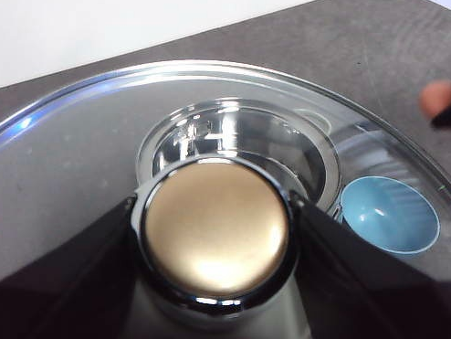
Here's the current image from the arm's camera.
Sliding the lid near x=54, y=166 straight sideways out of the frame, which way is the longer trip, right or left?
right
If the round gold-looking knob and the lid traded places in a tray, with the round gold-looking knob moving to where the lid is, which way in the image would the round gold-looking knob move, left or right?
left
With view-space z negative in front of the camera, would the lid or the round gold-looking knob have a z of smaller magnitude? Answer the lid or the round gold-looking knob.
the round gold-looking knob
